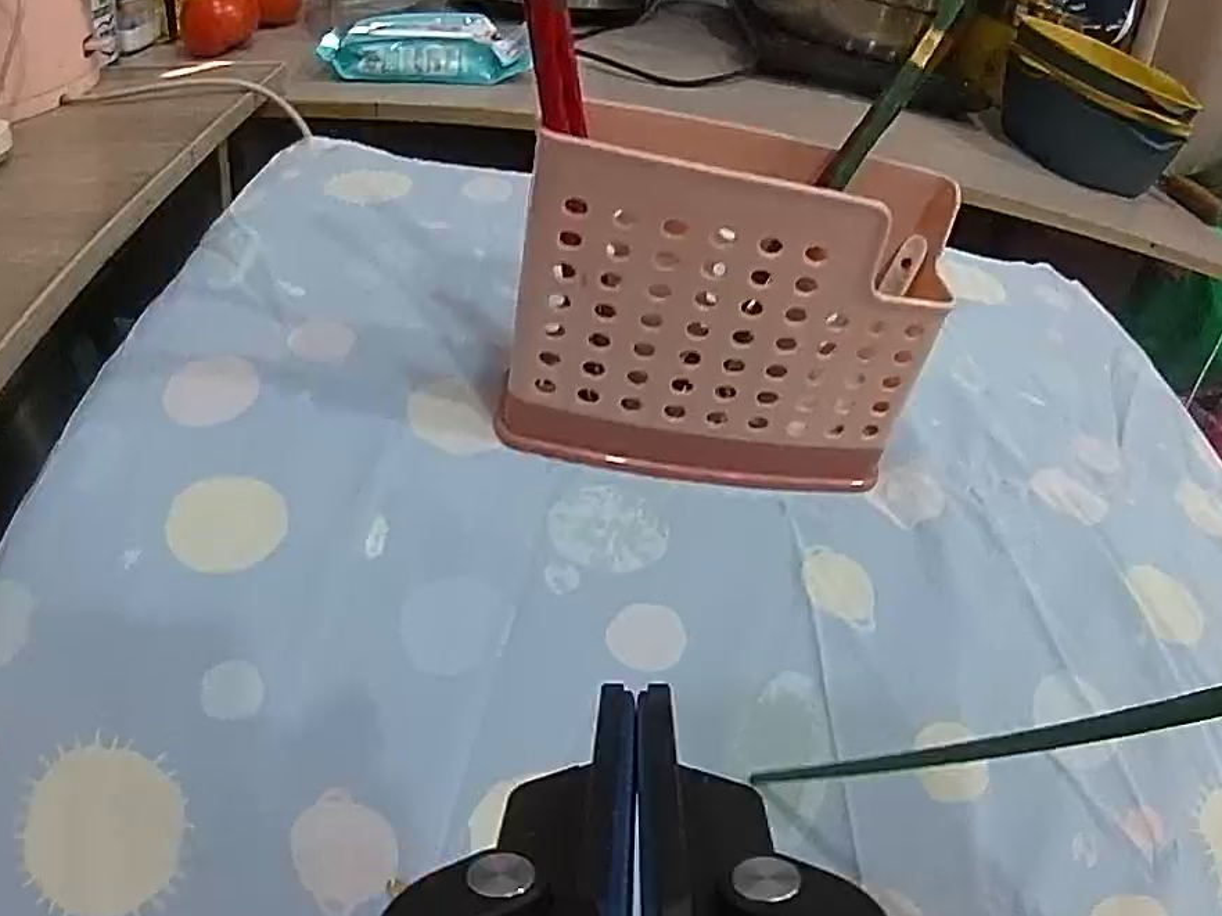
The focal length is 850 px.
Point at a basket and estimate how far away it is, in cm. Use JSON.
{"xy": [707, 326], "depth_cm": 34.2}
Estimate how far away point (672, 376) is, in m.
0.359
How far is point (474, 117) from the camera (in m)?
0.660
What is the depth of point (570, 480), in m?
0.376
